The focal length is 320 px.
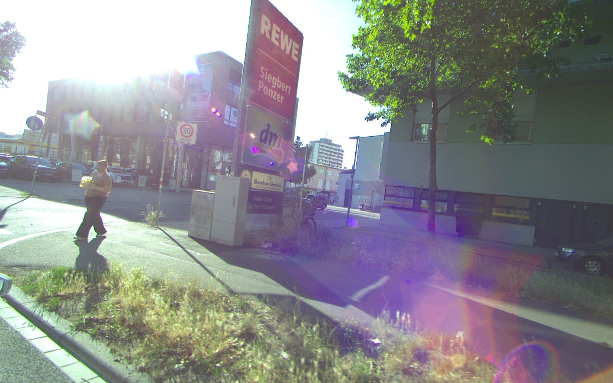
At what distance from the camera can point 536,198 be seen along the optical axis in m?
16.1

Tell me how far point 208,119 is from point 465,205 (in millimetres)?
22476

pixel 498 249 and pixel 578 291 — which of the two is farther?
pixel 498 249

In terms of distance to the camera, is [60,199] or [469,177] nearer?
[60,199]

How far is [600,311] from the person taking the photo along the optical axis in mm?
4897

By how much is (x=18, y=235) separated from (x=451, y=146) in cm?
1892

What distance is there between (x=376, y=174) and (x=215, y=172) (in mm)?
26167

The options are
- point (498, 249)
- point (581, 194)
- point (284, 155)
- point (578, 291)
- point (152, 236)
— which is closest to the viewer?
point (578, 291)

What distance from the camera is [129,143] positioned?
1770 inches

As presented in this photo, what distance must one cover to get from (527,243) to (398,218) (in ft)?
22.0

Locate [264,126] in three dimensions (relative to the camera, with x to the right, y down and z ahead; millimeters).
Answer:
(-1182, -1930, 8544)

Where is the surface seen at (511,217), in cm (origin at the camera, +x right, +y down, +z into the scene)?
(1076, 89, 1668)

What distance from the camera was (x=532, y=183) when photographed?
16.2 metres

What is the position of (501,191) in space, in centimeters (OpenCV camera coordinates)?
(1035, -44, 1689)

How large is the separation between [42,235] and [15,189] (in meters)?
12.1

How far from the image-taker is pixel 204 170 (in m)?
35.5

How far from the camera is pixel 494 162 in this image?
17.1m

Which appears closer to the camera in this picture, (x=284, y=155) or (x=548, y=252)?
(x=284, y=155)

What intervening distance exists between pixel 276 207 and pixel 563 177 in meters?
14.9

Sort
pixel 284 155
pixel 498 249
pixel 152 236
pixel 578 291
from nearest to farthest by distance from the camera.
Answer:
pixel 578 291 → pixel 152 236 → pixel 284 155 → pixel 498 249

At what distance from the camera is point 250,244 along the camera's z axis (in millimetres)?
7518

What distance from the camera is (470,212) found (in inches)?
661

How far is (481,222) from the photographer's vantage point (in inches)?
654
